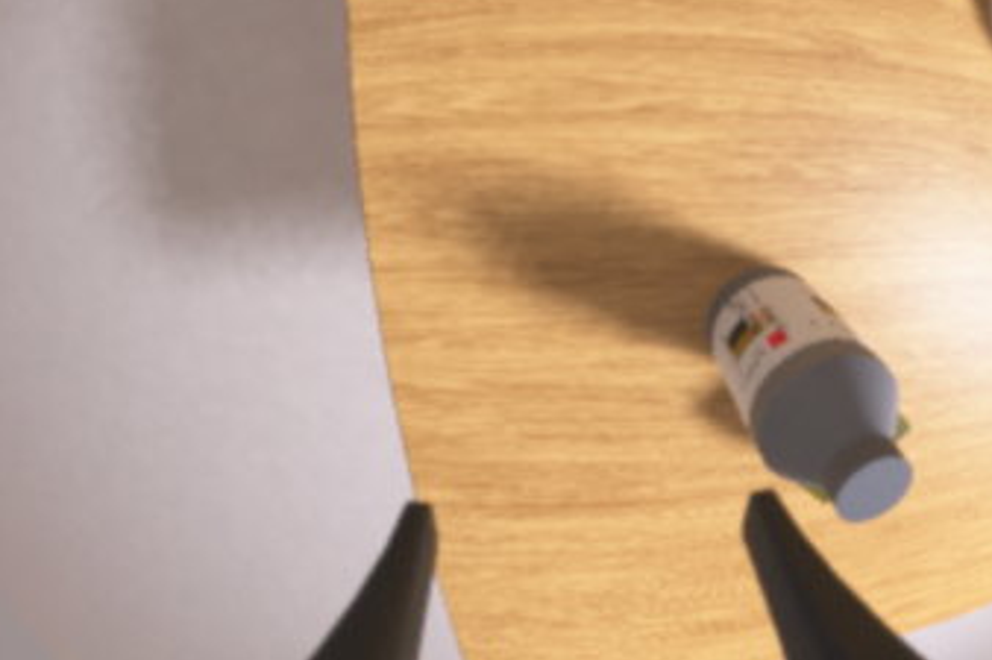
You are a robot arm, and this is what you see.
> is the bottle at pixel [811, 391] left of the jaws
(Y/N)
N.
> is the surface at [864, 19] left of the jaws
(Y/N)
N.
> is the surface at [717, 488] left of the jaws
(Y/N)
N.
